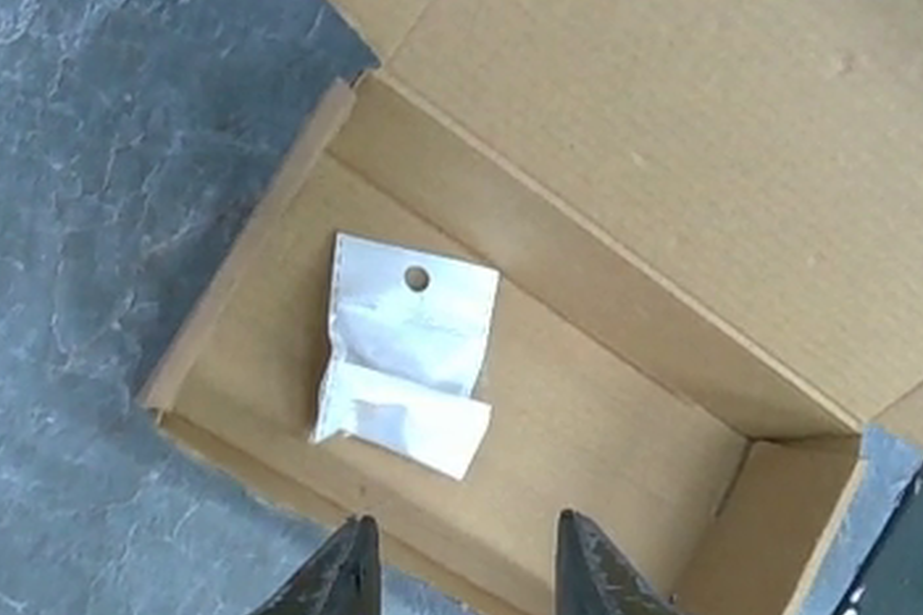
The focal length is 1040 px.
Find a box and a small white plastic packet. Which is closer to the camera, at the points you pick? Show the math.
Box: at (811, 90), depth ≈ 23.9 cm
Small white plastic packet: at (406, 314), depth ≈ 29.7 cm
Comparison: 23.9 < 29.7
Closer: box
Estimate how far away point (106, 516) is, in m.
0.275
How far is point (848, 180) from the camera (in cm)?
25.2
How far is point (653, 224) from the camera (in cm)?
26.6
